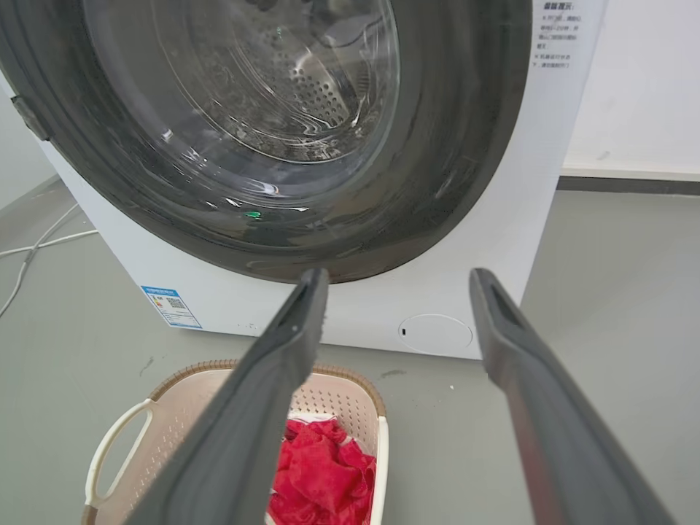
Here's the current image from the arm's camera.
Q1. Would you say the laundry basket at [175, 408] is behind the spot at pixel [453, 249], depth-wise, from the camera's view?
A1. yes

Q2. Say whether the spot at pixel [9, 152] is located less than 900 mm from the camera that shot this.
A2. no

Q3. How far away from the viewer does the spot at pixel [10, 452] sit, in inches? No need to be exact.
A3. about 25 in

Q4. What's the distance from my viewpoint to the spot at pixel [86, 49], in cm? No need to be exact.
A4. about 37 cm

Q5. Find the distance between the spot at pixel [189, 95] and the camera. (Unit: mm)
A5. about 430 mm

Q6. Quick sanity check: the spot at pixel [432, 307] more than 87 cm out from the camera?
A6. no

